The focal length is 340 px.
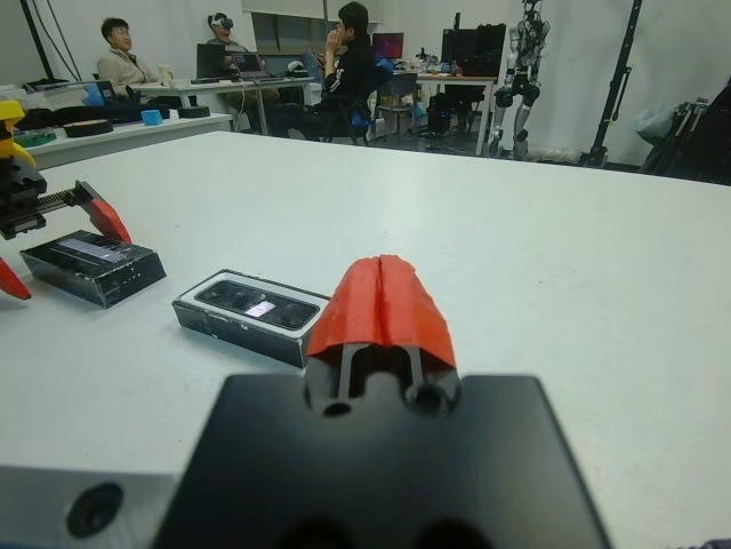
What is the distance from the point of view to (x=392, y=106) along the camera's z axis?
3.19 meters

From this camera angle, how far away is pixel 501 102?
7.662 ft

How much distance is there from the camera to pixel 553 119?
2.78m

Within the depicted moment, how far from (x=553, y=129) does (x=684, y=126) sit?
93.2cm

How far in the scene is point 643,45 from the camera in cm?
232.0

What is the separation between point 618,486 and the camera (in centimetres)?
15.2

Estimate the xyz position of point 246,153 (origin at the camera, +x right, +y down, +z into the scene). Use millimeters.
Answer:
(-247, -270, 646)

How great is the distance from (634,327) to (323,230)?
0.29 m

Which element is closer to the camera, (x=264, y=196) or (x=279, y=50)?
(x=264, y=196)

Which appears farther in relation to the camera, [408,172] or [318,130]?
[318,130]

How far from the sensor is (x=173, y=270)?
1.000ft

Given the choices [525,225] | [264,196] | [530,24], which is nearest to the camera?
[525,225]

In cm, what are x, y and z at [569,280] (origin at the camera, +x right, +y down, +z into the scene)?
(16.5, -1.3, 29.0)

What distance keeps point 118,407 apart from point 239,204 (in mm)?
310

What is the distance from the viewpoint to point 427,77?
2.82 m

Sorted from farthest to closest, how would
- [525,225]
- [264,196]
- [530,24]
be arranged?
1. [530,24]
2. [264,196]
3. [525,225]

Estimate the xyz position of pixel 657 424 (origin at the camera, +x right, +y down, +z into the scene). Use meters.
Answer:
(0.148, 0.068, 0.178)

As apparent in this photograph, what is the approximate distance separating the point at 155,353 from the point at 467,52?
3.54 metres

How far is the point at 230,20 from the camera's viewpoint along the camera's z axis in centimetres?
287.2

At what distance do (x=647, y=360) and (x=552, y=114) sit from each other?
3221 mm

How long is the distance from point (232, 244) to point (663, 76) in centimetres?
331.8

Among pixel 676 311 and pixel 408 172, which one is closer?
pixel 676 311

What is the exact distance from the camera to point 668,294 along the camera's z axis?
273 mm
